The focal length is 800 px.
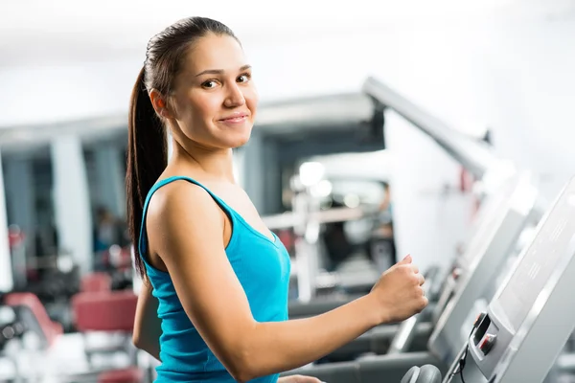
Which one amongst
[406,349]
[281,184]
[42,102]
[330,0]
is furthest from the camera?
[281,184]

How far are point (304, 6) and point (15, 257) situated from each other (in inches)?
270

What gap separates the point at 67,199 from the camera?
10.7 meters

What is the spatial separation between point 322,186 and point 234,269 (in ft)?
46.2

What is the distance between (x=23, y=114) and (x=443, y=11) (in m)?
4.28

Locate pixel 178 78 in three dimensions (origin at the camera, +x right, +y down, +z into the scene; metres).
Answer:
(-0.14, -0.15, 1.06)

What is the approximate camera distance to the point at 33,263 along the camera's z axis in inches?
458

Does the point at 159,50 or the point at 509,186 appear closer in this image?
the point at 159,50

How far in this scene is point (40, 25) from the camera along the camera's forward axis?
6.45 m

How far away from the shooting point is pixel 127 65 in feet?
26.0

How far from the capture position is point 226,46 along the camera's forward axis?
106cm

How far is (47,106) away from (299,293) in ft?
10.6

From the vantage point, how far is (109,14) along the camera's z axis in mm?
6305

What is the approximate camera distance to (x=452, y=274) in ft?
7.65

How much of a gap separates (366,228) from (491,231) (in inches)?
505

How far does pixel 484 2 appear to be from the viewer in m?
6.86

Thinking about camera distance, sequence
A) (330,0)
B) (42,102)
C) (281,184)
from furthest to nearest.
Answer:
(281,184) > (42,102) > (330,0)

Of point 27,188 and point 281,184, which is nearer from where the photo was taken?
point 27,188

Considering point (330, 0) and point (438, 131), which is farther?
point (330, 0)

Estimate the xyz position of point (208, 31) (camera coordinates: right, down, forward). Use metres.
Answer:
(-0.11, -0.22, 1.07)

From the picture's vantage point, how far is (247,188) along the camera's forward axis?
39.0 feet

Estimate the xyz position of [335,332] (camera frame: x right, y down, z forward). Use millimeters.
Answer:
(58, 170, 956)

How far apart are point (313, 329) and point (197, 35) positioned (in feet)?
1.36
